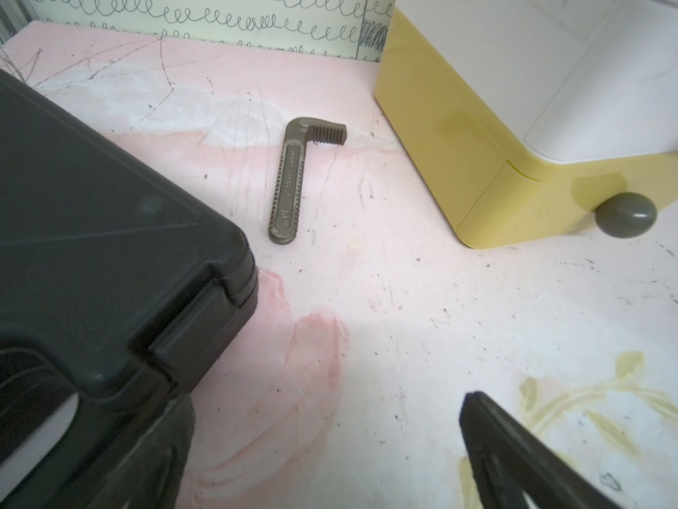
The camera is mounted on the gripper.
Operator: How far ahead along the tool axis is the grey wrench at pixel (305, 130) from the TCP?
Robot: 191 millimeters
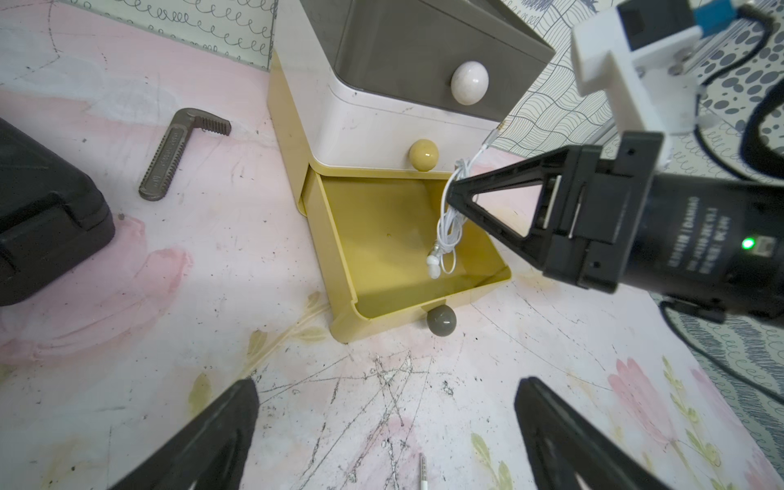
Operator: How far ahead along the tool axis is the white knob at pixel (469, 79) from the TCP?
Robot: 176 millimeters
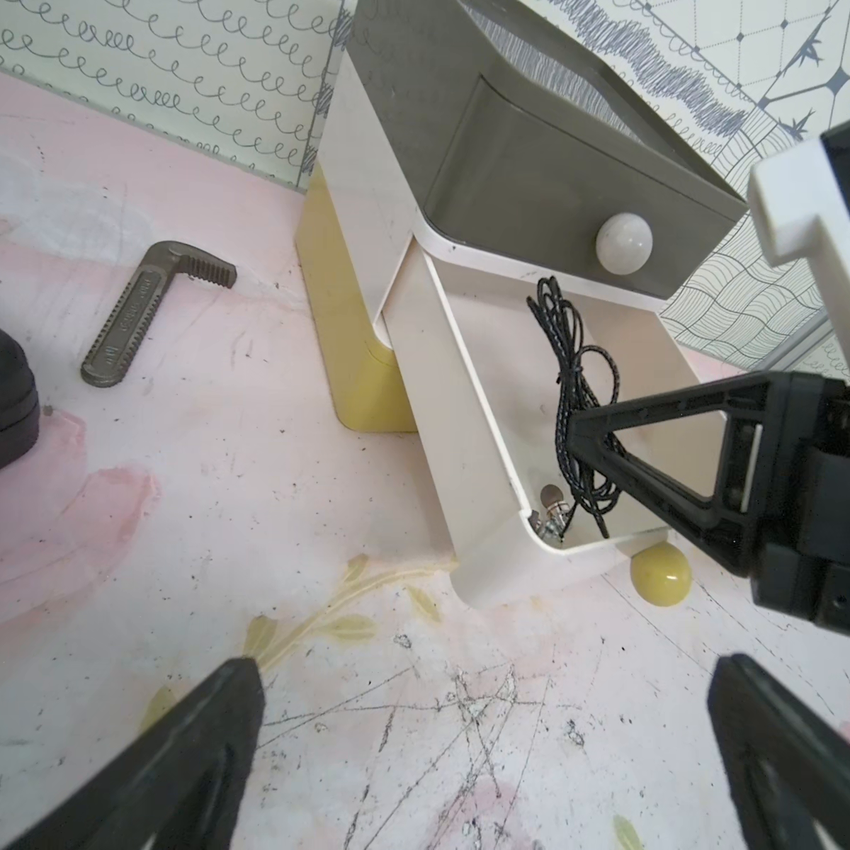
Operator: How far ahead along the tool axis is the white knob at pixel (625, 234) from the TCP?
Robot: 192 millimeters
